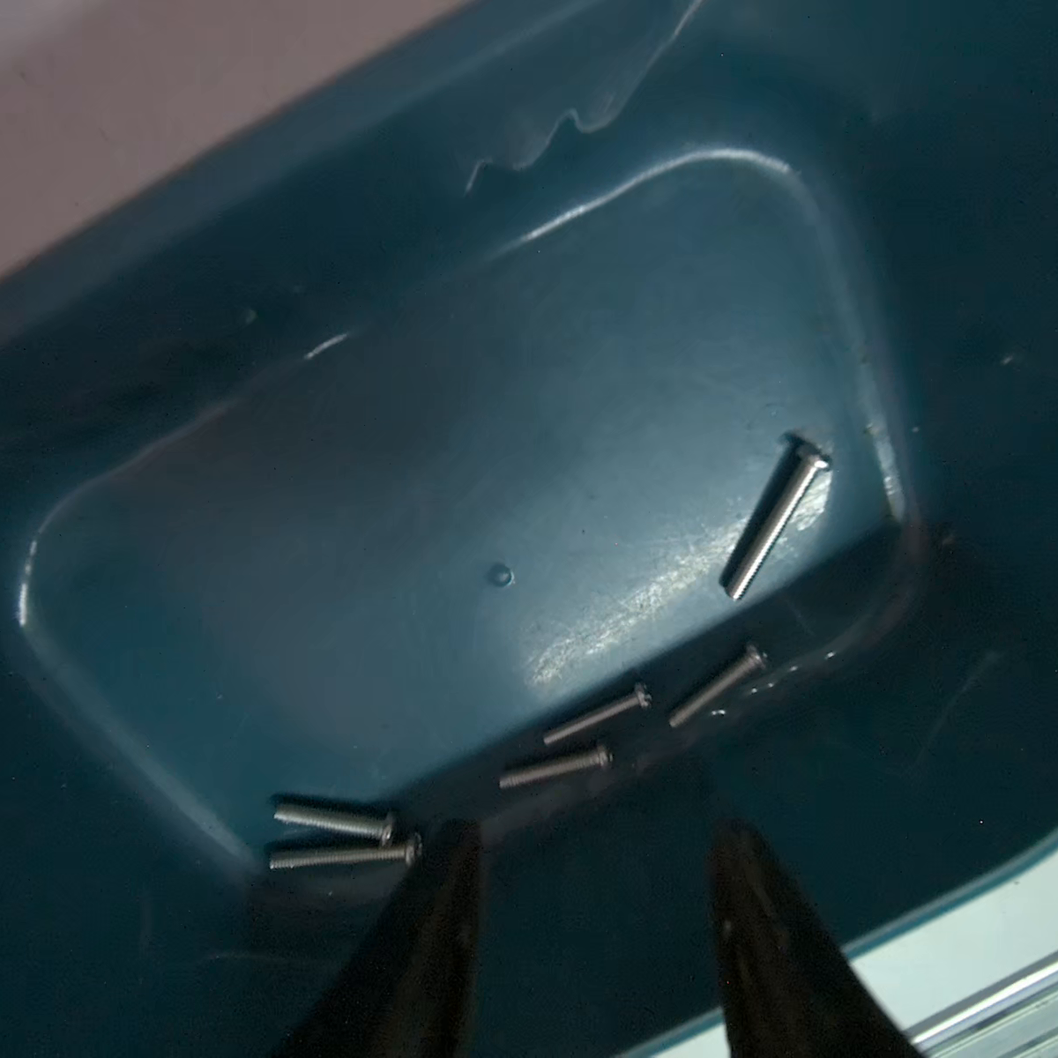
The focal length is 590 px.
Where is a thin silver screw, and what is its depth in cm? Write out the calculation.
Pixel: (581, 762)
Edge pixels: (499, 777), (610, 754)
Size in the image = sqrt((610 - 499)**2 + (777 - 754)**2) = 113 px
Physical size ~ 3.4 cm
Distance from the camera = focal length * physical size / size in the image = 590 * 3.4 / 113 = 17.8 cm
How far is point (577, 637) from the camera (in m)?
0.166
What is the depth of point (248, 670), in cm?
15.7
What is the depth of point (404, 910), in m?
0.073
